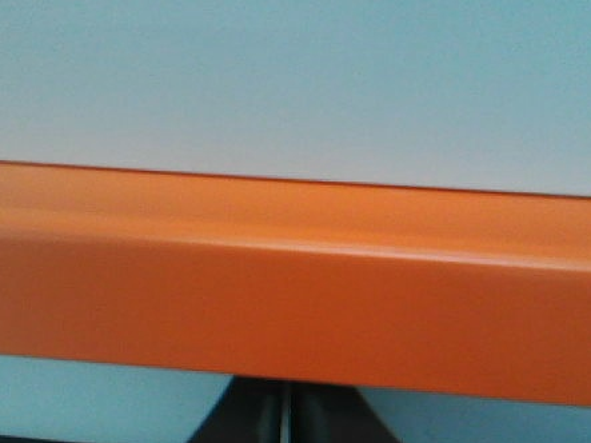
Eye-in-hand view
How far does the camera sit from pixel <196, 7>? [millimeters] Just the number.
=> 98
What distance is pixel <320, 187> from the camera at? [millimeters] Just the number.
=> 107
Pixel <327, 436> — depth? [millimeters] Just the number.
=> 83
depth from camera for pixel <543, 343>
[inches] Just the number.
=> 3.6
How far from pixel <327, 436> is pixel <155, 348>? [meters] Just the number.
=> 0.030
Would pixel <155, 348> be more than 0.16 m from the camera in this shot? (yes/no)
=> No
